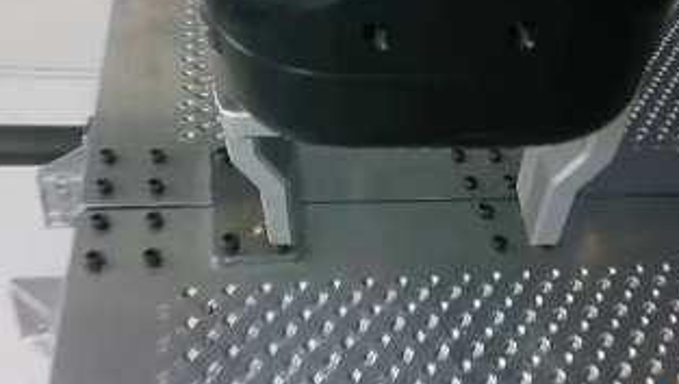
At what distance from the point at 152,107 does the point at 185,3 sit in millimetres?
166

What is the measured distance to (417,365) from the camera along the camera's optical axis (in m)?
0.342

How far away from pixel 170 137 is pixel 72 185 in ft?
0.229

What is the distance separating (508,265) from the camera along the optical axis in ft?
1.334

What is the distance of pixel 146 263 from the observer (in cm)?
37.1

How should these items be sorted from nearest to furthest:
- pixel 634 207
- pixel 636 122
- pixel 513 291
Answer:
pixel 513 291
pixel 634 207
pixel 636 122

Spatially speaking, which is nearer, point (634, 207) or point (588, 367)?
point (588, 367)

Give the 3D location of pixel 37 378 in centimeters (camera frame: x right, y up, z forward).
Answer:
(-15.4, -9.5, 34.3)

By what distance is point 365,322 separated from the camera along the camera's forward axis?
361 millimetres

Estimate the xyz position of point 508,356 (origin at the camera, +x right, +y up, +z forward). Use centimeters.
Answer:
(9.2, -8.9, 35.4)

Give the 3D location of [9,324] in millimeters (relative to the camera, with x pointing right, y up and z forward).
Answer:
(-178, -72, 364)

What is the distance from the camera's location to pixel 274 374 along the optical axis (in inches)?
12.92

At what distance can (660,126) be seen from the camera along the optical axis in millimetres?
555

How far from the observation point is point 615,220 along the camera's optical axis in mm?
453

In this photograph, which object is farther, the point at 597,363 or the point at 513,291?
the point at 513,291

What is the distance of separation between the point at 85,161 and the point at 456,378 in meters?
0.270

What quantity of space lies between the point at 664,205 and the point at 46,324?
41.6 cm

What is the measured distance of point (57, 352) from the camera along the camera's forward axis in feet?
1.059

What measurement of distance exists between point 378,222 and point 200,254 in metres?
0.113

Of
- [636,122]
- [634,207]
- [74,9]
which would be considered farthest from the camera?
[74,9]

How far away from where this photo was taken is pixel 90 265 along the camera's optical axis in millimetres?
364

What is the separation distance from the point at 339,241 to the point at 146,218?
11.6 centimetres
